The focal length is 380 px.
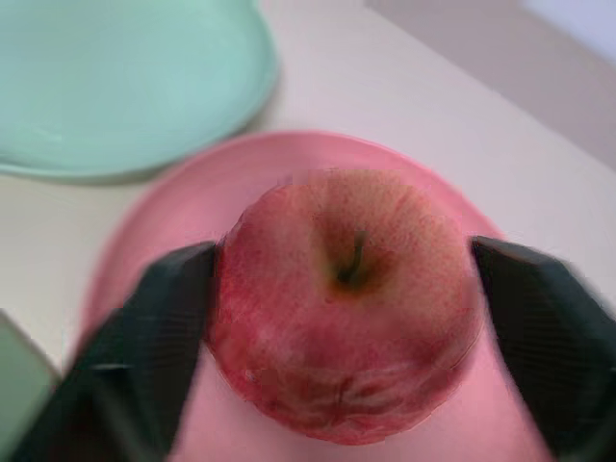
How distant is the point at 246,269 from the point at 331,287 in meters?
0.02

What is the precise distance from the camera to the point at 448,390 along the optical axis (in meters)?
0.09

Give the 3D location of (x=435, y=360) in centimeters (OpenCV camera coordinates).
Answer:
(2.9, 2.9, 8.4)

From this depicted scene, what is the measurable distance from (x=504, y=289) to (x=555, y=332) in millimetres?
17

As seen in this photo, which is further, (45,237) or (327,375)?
(45,237)

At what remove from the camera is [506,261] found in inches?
3.25

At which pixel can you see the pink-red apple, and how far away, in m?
(346, 299), 0.088 m

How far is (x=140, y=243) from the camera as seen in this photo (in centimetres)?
15.6

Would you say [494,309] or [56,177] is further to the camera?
[56,177]

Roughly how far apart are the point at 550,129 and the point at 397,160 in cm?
20.3

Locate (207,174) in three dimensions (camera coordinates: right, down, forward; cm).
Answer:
(-4.6, -2.7, 18.3)

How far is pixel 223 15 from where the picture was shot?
0.855 feet

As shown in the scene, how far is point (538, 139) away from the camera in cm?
31.7

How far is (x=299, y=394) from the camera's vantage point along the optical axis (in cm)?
7.9

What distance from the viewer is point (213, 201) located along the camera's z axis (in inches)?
7.17

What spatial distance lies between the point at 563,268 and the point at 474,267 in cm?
2.5

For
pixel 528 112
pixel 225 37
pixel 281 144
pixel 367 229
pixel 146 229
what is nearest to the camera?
pixel 367 229

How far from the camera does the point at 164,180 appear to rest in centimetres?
16.8
